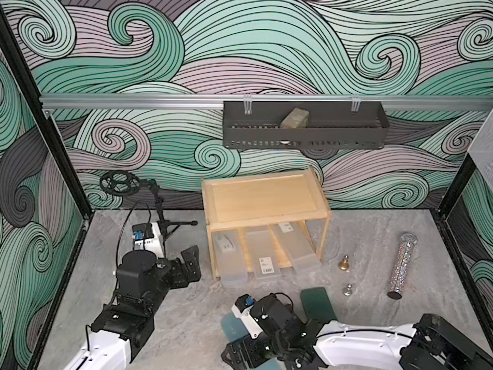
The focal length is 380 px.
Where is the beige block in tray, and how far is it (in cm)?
(296, 118), 92.8 cm
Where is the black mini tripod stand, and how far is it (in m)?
(117, 182), 0.950 m
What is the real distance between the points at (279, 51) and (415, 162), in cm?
55.1
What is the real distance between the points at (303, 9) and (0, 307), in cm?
94.7
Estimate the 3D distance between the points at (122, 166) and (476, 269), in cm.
110.6
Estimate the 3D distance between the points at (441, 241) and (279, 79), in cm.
70.3
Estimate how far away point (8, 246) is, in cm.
88.2
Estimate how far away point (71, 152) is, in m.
1.10
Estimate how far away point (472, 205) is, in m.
1.13
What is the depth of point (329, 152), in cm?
112.0
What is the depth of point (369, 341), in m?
0.56
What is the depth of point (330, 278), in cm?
107.3
